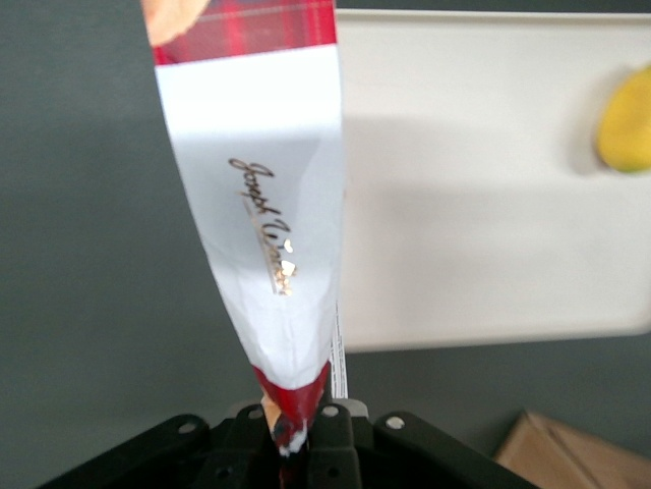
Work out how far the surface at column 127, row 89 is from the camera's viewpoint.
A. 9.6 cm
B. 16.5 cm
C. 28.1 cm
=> C.
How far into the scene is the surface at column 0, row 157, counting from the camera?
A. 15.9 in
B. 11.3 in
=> B.
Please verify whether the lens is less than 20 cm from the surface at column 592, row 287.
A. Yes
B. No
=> B.
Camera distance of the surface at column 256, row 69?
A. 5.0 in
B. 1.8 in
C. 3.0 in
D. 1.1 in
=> C.
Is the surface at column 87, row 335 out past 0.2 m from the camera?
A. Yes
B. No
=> A.
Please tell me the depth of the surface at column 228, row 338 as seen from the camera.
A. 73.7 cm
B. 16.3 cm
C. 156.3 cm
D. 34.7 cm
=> D.
